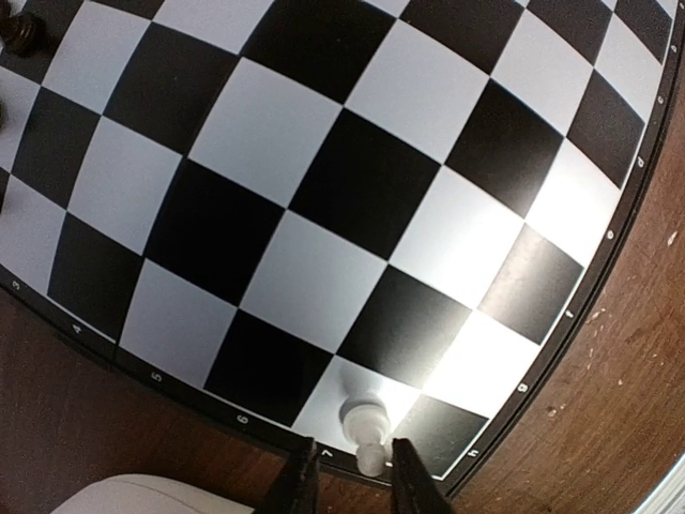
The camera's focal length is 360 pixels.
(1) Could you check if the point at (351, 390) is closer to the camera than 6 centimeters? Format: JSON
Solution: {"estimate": false}
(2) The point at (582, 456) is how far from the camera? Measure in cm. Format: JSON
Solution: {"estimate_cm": 15.2}
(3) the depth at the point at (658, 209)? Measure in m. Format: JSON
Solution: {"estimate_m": 0.124}
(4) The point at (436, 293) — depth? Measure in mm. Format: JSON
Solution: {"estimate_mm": 103}
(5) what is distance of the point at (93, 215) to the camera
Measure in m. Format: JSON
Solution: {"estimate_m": 0.089}
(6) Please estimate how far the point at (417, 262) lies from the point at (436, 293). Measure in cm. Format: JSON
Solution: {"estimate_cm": 1.1}
